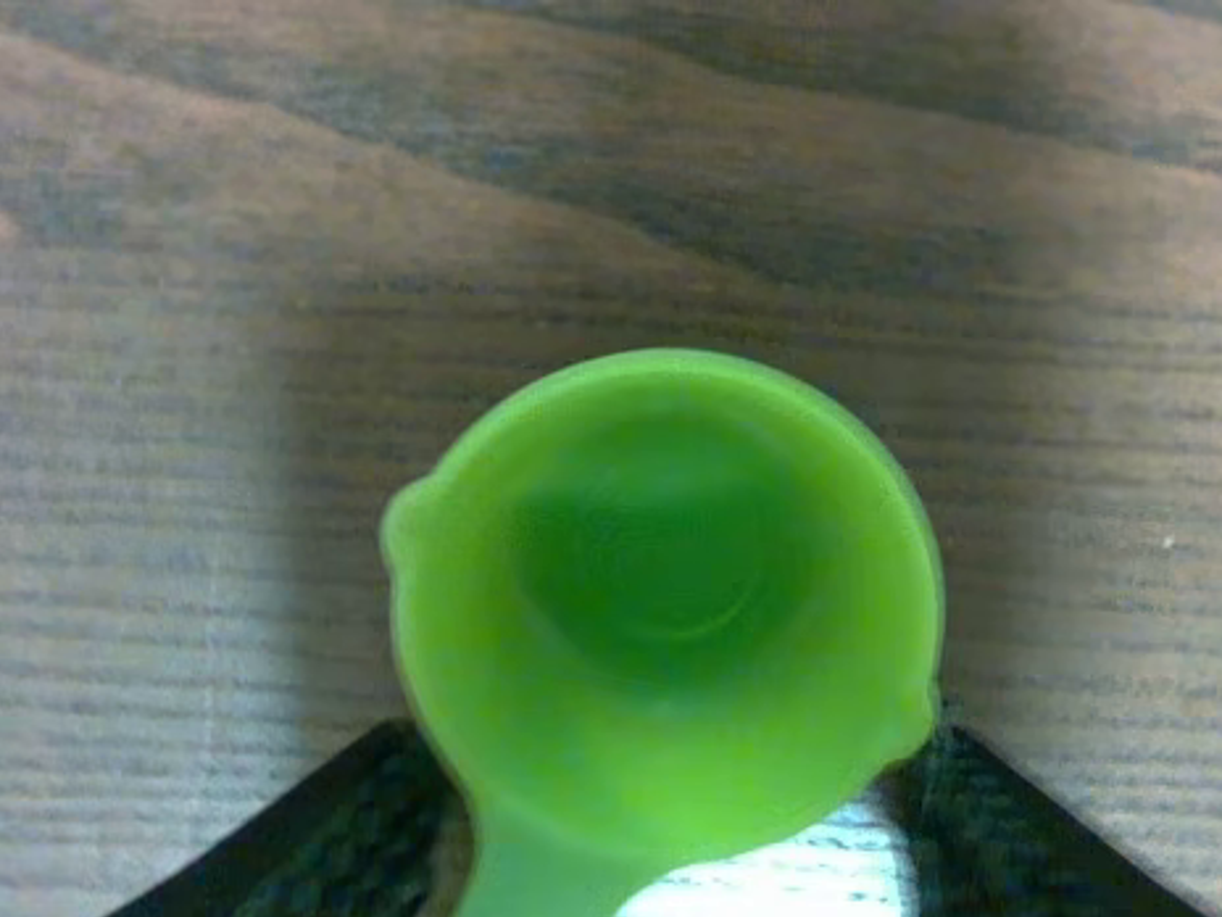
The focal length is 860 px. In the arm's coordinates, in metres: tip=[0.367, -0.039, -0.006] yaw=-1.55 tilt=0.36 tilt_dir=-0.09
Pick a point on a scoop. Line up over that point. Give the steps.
Scoop: pixel (659, 549)
Where the gripper would land: (665, 761)
Gap right in the image ~ -0.001 m
Gap up in the image ~ 0.026 m
Image right, in the arm's axes = (cos(yaw), sin(yaw)) = (cos(-1.55), sin(-1.55)) = (0.021, -1.000)
Image up, in the arm's axes = (-sin(yaw), cos(yaw)) = (1.000, 0.021)
Move = gap right * image right + gap up * image up = -0.001 * (0.021, -1.000) + 0.026 * (1.000, 0.021) = (0.026, 0.002) m
Target = tip + move = (0.367, -0.039) + (0.026, 0.002) = (0.393, -0.037) m
Distance to move = sqrt(0.026**2 + 0.002**2) = 0.026 m
Lined up to begin with (within 0.02 m)? 0.026 >= 0.02, so no
